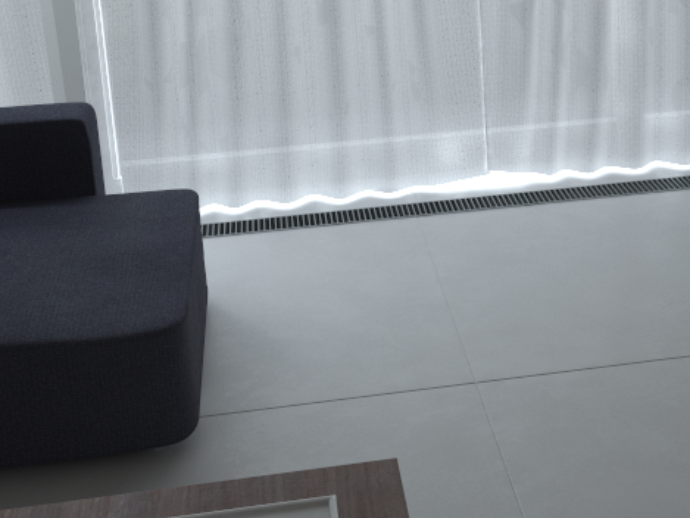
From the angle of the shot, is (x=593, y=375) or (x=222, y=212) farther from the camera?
(x=222, y=212)

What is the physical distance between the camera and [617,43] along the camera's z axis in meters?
4.00

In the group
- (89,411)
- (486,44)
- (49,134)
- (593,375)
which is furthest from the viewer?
(486,44)

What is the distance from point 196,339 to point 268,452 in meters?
0.32

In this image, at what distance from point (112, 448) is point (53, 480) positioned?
0.13 metres

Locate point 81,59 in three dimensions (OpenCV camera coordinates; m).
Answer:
(-0.80, -0.61, 4.01)

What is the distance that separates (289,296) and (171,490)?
147 centimetres

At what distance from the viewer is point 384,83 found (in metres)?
3.95

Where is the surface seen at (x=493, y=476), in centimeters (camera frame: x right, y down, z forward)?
(29, 42, 260)

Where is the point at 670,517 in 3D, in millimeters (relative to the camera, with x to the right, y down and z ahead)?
(593, 468, 2416)

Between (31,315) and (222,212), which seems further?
(222,212)

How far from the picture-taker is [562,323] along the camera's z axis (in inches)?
125

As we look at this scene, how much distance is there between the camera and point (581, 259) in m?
3.52

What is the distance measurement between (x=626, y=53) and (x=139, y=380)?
2.03 meters

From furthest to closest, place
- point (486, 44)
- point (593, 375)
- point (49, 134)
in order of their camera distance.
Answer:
point (486, 44) → point (49, 134) → point (593, 375)

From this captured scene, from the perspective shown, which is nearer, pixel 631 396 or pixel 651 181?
pixel 631 396

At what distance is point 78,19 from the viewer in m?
3.96

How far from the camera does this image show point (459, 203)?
4.01 m

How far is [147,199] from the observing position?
3.33 meters

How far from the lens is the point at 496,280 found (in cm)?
344

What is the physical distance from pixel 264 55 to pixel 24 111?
2.64 ft

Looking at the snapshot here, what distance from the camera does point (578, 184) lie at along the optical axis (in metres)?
4.06

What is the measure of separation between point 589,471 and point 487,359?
1.69 feet
